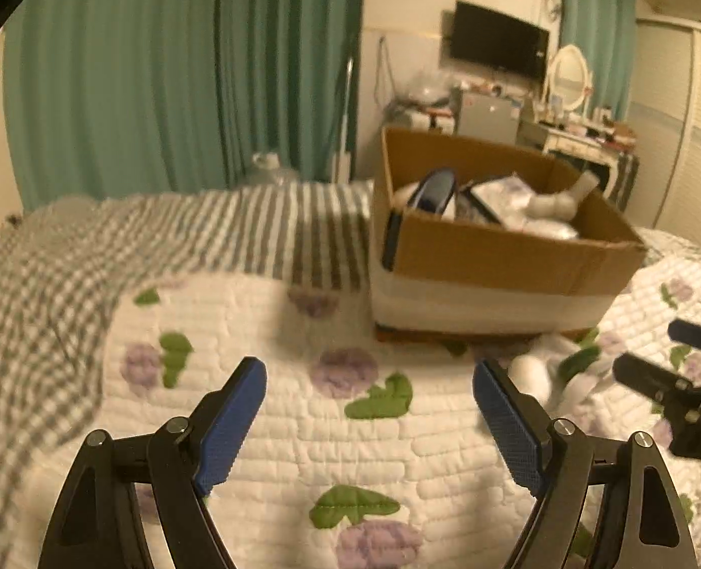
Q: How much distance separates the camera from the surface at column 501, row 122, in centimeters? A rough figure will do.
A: 144 centimeters.
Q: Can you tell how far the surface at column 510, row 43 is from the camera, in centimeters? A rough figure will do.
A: 134 centimeters.
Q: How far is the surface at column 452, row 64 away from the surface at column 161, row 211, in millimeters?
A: 1938 millimeters.
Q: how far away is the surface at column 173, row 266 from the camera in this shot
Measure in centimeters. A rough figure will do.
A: 28 centimeters.
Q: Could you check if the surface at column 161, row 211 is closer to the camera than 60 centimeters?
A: Yes.
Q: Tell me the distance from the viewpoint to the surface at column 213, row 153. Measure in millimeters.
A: 1662 millimeters.
